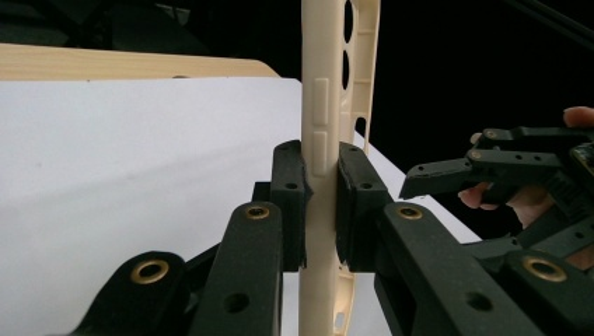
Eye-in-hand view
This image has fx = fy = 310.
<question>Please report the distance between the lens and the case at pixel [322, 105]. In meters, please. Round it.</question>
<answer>0.09 meters</answer>
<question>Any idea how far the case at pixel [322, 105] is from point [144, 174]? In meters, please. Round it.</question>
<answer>0.24 meters</answer>
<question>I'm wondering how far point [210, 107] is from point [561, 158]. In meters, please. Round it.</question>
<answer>0.36 meters</answer>
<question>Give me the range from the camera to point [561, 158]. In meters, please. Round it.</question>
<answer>0.18 meters</answer>
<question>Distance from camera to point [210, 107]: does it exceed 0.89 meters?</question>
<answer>No</answer>
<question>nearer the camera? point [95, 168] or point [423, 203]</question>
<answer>Point [95, 168]</answer>
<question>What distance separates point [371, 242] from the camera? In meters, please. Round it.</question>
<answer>0.08 meters</answer>
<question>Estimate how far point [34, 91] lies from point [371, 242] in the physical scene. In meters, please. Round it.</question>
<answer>0.35 meters</answer>
